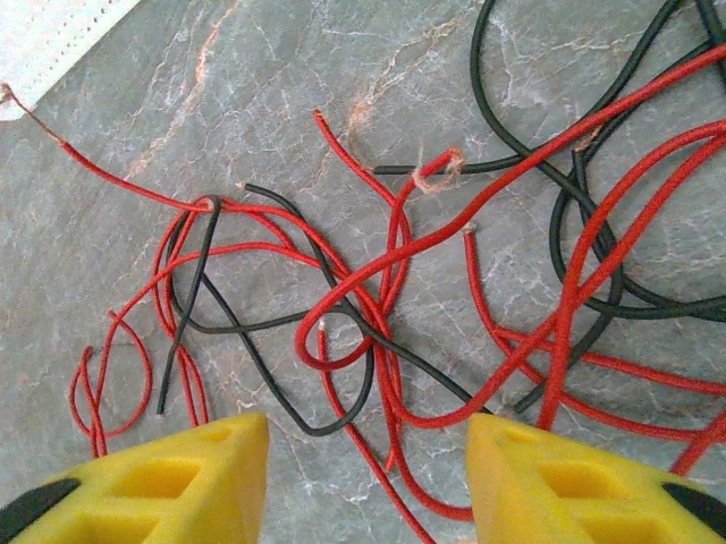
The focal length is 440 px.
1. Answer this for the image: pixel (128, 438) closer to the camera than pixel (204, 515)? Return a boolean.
False
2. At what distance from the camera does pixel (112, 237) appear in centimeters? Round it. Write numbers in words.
Twenty-nine centimetres
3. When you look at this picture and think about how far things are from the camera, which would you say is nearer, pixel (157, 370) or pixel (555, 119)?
Pixel (555, 119)
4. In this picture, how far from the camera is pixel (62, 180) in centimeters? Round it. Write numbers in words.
Thirty-three centimetres
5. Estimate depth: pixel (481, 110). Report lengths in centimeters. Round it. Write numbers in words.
Fifteen centimetres
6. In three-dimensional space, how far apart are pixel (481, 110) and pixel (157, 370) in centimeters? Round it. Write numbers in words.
Twenty-three centimetres
